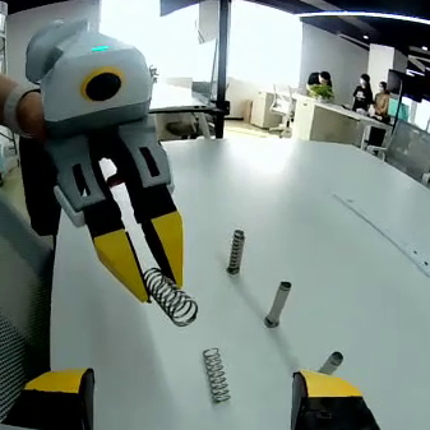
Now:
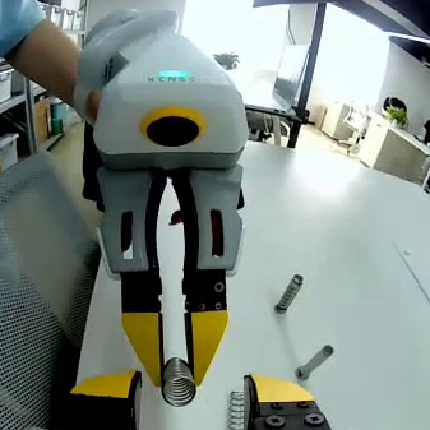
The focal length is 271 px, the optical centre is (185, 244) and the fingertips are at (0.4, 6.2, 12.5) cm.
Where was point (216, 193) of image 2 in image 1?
[140, 137]
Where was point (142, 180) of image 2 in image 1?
[81, 140]
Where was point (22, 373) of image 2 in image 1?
out of view
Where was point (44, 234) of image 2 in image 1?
out of view
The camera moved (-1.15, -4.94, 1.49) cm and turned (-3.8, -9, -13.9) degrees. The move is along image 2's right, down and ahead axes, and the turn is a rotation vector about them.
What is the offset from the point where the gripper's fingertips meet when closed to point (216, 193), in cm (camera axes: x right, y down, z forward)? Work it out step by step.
Same point in image 1: (140, 137)
Lens distortion: too large to triangulate
Depth by eye ~ 15.5 cm
Right of the camera = (x - centre x) * depth / focal length = (216 - 185) * 15.5 / 271 = 1.8 cm
Down from the camera = (y - centre y) * depth / focal length = (193 - 244) * 15.5 / 271 = -2.9 cm
Offset = (right, down, depth) - fingertips = (1.8, -2.9, 15.5) - (0.4, 6.2, 12.5) = (1.4, -9.1, 3.0) cm
Is that point where the fingertips would close? no
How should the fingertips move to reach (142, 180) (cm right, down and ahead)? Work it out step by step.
Same point in image 1: (81, 140)
Lens distortion: too large to triangulate
Depth by eye ~ 14.9 cm
Right of the camera ~ -2.5 cm
Down from the camera ~ -3.6 cm
Offset = (right, down, depth) - fingertips = (-2.5, -3.6, 14.9) - (0.4, 6.2, 12.5) = (-2.9, -9.8, 2.4) cm
Is that point where the fingertips would close? no
